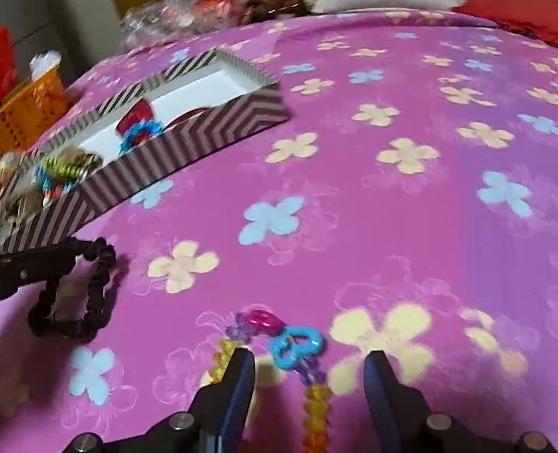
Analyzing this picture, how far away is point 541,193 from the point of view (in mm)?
162

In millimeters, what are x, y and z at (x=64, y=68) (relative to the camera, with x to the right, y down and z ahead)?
(-1027, -792, 1213)

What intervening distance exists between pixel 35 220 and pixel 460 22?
68.7 cm

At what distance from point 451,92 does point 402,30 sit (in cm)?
27.7

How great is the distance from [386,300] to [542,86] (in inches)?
13.55

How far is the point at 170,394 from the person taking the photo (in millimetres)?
133

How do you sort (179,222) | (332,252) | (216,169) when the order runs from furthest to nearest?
(216,169) → (179,222) → (332,252)

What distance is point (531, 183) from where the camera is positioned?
0.170 metres

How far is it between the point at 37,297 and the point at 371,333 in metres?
0.248

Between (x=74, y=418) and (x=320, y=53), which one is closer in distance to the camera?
(x=74, y=418)

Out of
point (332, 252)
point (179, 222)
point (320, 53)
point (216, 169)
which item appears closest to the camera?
point (332, 252)

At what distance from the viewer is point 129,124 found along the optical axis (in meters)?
0.298

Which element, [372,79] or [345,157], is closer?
[345,157]

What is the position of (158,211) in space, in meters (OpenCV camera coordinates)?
(-0.089, -0.013, 0.233)

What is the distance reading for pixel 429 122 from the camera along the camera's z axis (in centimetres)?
23.6

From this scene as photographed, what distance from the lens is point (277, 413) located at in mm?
117

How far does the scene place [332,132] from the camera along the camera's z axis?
250 millimetres

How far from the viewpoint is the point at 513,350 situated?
10.7cm

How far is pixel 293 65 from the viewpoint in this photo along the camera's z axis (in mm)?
391

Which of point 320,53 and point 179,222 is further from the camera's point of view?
point 320,53

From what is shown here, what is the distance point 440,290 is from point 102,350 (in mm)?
182

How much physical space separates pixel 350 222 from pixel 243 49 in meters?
0.421

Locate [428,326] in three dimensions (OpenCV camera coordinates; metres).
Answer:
(0.064, 0.042, 0.127)
